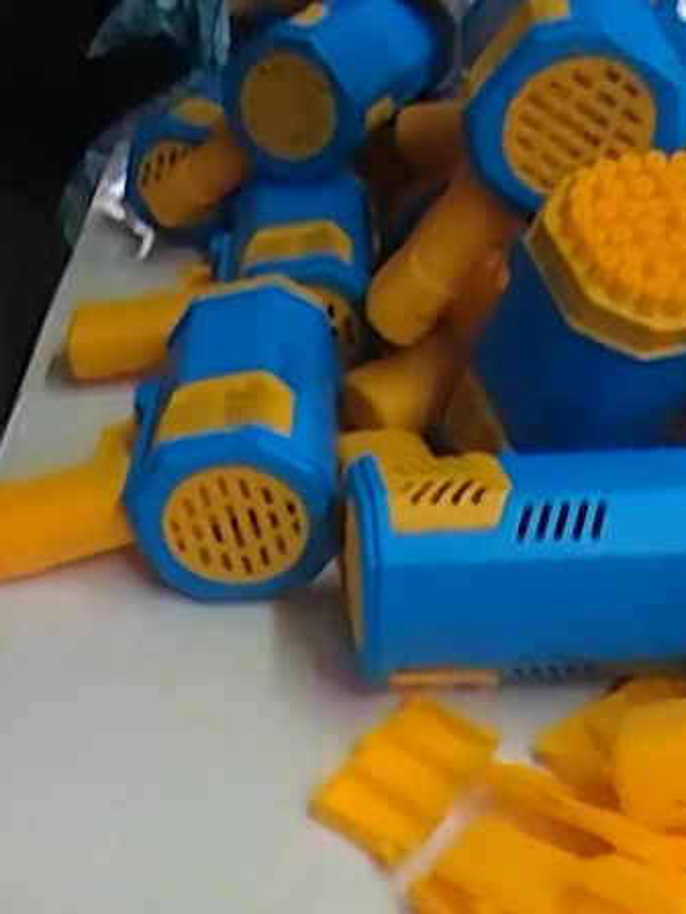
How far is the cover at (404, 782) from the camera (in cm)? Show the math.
Opposite edges: (458, 714), (350, 840)
True span ≈ 5.5 cm
Span in pixels = √((458 − 350)² + (840 − 714)²) = 166 px
Focal length ≈ 1170 px
Depth = focal length × true span / span in pixels = 1170 × 5.5 / 166 = 38.8 cm
